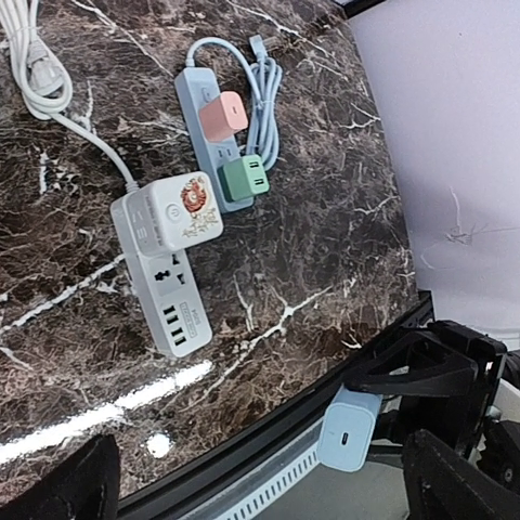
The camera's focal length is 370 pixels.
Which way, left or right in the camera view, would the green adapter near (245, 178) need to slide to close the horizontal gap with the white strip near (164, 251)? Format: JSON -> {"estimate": "left"}
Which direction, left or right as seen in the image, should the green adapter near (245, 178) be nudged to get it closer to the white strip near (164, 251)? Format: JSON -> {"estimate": "left"}
